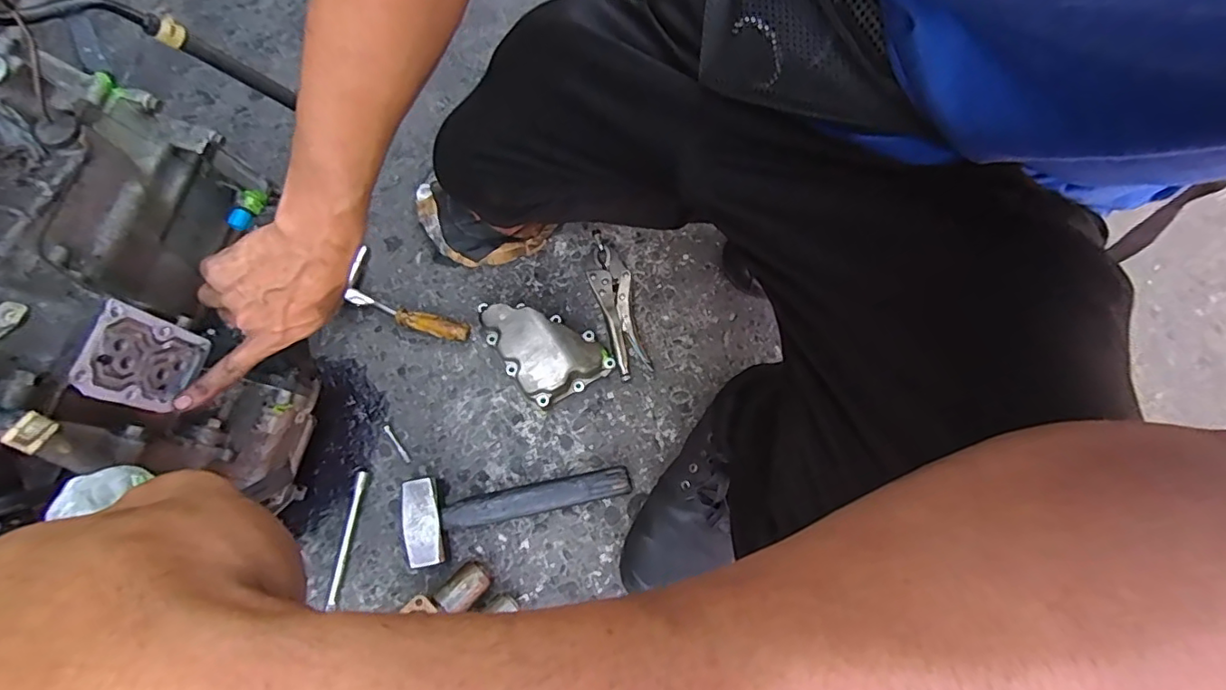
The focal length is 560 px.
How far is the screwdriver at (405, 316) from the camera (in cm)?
69.3
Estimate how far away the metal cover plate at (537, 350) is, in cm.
67.4
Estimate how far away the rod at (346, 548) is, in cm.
62.8
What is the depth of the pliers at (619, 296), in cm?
70.2
